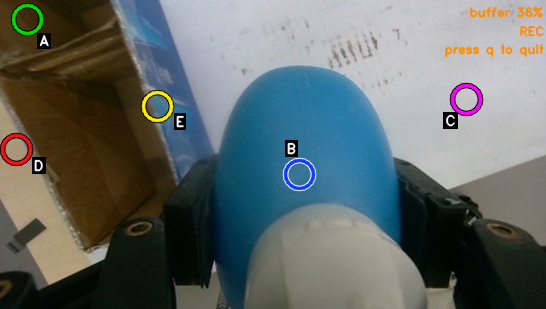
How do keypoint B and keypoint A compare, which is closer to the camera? keypoint B
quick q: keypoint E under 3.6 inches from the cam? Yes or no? No.
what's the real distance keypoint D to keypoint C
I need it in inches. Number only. 25.2
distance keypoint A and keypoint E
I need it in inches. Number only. 6.4
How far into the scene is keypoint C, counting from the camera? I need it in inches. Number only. 15.7
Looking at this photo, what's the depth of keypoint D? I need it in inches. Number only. 15.2
